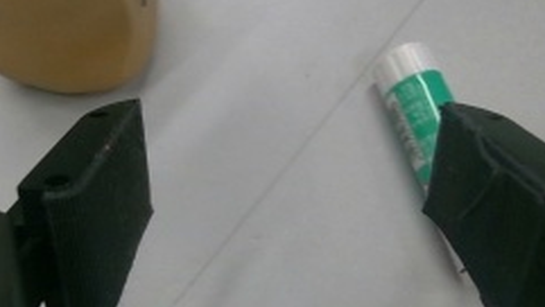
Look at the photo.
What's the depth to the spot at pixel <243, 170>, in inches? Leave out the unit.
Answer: 7.7
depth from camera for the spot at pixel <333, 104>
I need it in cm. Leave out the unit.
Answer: 21.4
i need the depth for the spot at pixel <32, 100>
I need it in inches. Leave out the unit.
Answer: 7.8
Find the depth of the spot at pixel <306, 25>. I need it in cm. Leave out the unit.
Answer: 23.1
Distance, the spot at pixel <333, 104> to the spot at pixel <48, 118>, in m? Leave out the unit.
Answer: 0.118
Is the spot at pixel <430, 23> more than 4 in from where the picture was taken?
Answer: Yes
